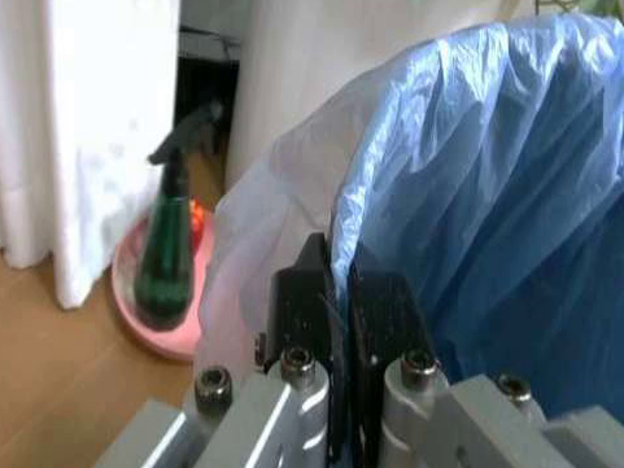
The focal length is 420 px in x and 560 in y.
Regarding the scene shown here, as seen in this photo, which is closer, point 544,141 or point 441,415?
point 441,415

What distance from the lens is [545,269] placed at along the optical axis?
23.5cm

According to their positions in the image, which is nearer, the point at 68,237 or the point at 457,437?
the point at 457,437

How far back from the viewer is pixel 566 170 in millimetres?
204

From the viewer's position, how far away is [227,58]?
0.85 meters

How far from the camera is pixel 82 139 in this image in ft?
1.48

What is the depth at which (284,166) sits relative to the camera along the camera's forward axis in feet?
0.57

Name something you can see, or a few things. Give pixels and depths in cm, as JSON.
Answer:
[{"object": "green spray bottle", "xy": [166, 258], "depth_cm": 51.1}, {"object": "bin", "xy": [536, 244], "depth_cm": 22.3}]

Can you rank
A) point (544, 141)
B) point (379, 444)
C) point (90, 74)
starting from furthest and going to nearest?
1. point (90, 74)
2. point (544, 141)
3. point (379, 444)

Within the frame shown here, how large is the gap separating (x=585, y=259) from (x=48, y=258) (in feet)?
2.00

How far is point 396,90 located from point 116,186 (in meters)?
0.49

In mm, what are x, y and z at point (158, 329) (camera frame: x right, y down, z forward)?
(-203, 96, 545)

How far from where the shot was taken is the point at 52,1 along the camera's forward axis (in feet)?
1.21

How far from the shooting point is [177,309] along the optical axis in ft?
1.79

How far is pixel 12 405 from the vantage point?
0.45 m

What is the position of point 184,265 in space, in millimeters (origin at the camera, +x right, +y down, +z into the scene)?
(-162, 30, 527)

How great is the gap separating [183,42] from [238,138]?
279 mm

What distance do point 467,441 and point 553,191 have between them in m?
0.17
